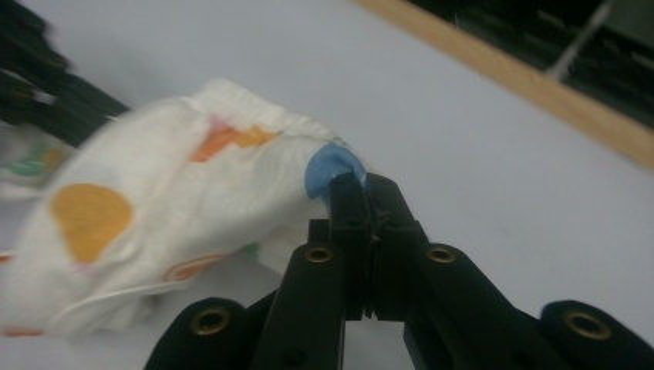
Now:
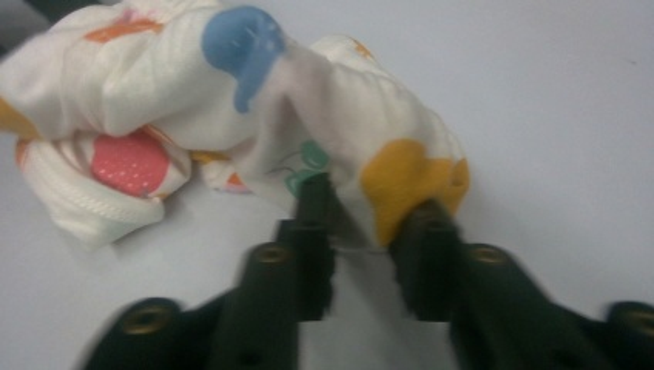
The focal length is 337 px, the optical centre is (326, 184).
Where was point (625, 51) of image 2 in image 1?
[500, 221]
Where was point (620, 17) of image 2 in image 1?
[499, 193]
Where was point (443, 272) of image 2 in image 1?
on the gripper
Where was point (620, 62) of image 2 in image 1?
[497, 229]
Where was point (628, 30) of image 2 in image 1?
[503, 204]
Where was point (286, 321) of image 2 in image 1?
on the gripper
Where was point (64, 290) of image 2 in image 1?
out of view
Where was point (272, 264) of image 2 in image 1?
on the gripper
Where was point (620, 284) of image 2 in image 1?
out of view
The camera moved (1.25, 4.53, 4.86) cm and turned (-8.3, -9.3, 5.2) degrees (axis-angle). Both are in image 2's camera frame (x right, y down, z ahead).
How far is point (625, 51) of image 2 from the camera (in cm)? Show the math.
Match in image 1: (500, 221)
Lens distortion: small
With the camera's turn undone = (500, 221) rotated by (8.3, 9.3, -5.2) degrees = (577, 153)
Parallax in y = 153 - 51 = 102 px
Pixels from centre = 153 - 184 = -31 px
Depth = (focal length × move down - pixels from centre × move ahead) / parallax = (337 × 4.53 - (-31) × 4.86) / 102 = (1526.61 - (-150.66)) / 102 = 1677.27 / 102 = 16.4 cm
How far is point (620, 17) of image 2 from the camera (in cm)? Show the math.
Match in image 1: (499, 193)
Lens distortion: small
With the camera's turn undone = (499, 193) rotated by (8.3, 9.3, -5.2) degrees = (575, 122)
Parallax in y = 122 - 17 = 105 px
Pixels from centre = 122 - 184 = -62 px
Depth = (focal length × move down - pixels from centre × move ahead) / parallax = (337 × 4.53 - (-62) × 4.86) / 105 = (1526.61 - (-301.32)) / 105 = 1827.93 / 105 = 17.4 cm
